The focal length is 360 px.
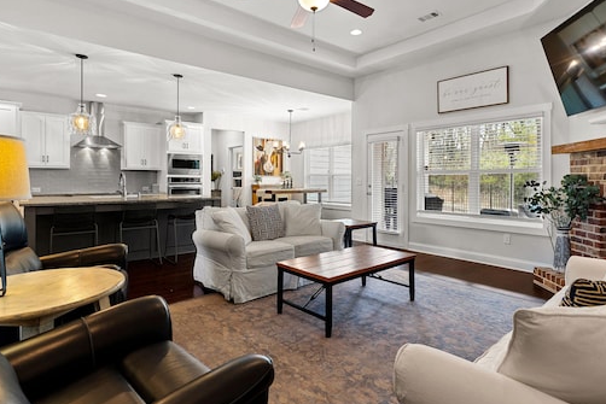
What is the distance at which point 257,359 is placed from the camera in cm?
114

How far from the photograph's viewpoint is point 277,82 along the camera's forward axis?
209 inches

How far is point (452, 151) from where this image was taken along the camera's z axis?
5225mm

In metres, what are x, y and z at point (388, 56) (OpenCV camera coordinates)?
(1.29, -2.21, 5.33)

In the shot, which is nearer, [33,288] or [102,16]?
[33,288]

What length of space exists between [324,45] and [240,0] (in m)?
1.68

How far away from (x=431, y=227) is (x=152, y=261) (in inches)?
160

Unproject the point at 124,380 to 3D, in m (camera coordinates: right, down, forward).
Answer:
(-0.65, 0.65, 1.36)

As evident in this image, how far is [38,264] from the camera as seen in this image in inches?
97.4

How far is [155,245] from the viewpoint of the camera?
5.22 metres

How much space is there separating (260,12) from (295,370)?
388cm

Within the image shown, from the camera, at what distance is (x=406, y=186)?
5731mm

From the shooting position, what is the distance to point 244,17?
437cm

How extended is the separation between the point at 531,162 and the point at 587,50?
1.57m

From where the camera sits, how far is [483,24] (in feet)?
14.0

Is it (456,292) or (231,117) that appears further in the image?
(231,117)

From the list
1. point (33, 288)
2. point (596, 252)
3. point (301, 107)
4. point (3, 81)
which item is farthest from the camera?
point (301, 107)

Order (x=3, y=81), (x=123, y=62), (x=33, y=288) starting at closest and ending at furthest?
(x=33, y=288) → (x=123, y=62) → (x=3, y=81)

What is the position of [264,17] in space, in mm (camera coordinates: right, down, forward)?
(-468, -2281, 4358)

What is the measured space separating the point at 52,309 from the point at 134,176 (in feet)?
20.6

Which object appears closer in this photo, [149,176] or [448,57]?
[448,57]

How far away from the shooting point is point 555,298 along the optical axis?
6.14 ft

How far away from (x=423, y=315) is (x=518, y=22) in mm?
3600
